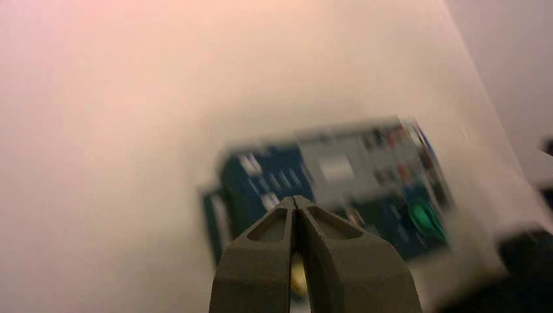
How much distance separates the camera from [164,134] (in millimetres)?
436

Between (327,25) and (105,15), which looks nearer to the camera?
(105,15)

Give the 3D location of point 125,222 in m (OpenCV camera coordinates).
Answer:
(-0.208, 0.090, 0.388)

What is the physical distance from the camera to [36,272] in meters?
0.35

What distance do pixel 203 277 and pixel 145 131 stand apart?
23.2 cm

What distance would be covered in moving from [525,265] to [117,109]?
646mm

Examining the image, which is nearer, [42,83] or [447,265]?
[42,83]

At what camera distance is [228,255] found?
0.257 ft

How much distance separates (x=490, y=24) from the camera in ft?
2.27

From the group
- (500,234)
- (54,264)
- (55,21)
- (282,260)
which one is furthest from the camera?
(500,234)

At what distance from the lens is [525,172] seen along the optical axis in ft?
2.15

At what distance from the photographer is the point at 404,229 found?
0.41m

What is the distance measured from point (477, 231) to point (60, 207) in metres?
0.72

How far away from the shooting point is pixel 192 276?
393mm

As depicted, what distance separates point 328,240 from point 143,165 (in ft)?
1.28

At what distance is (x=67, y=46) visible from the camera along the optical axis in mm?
429

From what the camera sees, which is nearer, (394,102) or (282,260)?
(282,260)

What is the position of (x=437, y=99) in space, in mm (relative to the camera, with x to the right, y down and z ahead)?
(367, -133, 636)

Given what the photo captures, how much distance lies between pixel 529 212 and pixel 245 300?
31.43 inches

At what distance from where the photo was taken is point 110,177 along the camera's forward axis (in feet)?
1.31

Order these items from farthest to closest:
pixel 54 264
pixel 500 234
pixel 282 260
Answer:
pixel 500 234 > pixel 54 264 > pixel 282 260

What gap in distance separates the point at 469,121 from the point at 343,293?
731mm

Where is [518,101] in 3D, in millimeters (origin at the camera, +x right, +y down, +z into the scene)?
(578, -135, 667)
